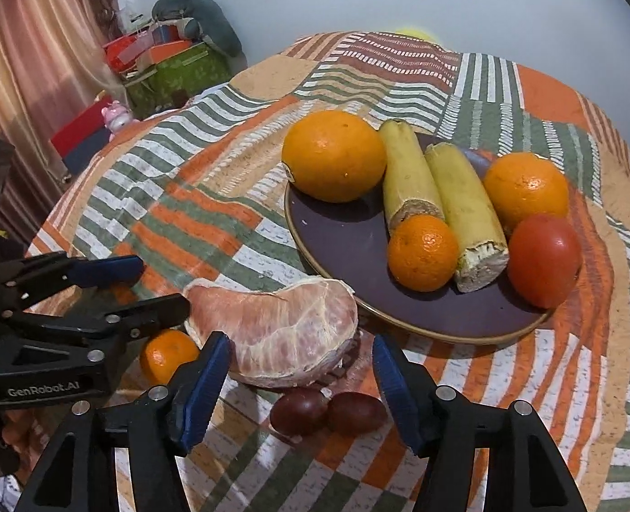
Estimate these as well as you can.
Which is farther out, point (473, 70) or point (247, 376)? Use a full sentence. Of point (473, 70) and point (247, 376), the camera is farther from point (473, 70).
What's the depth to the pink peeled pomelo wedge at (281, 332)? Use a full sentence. Seen from the camera, the pink peeled pomelo wedge at (281, 332) lies at a depth of 11.2 cm.
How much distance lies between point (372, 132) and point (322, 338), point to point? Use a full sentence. Point (372, 132) and point (322, 338) are 12.0 cm apart.
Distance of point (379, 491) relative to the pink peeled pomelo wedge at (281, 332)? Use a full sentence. As the crow flies, the pink peeled pomelo wedge at (281, 332) to point (379, 491) is 8.6 cm.
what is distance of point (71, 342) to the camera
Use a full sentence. From where the picture was taken, point (71, 342) is about 8.2 cm away.
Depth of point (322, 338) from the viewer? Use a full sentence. Seen from the camera, point (322, 338) lies at a depth of 10.7 cm.
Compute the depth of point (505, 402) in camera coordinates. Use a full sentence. The range from the camera to point (505, 402) is 10.1 cm.
